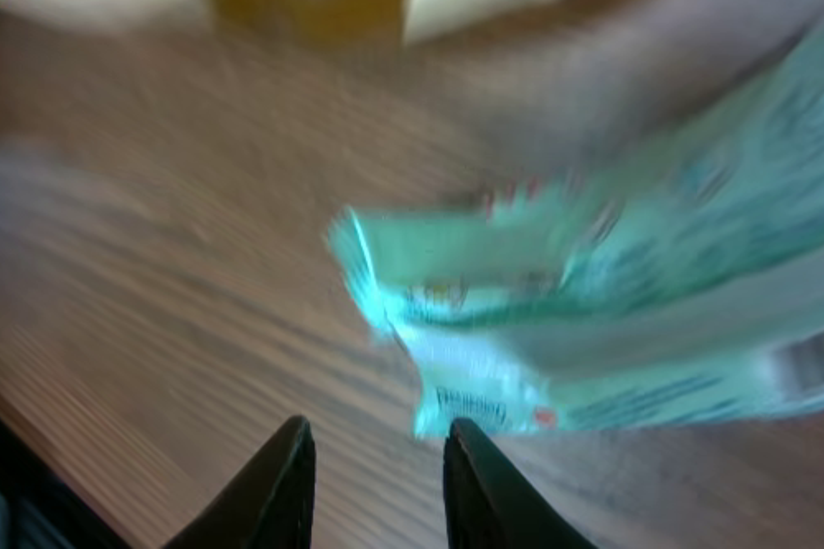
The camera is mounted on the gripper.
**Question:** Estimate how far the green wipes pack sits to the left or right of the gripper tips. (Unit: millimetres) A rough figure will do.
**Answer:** Right by 55 millimetres.

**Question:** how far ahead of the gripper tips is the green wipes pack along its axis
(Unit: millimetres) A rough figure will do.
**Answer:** 19 millimetres.

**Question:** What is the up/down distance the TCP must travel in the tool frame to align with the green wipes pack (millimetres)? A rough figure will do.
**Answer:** Up by 21 millimetres.

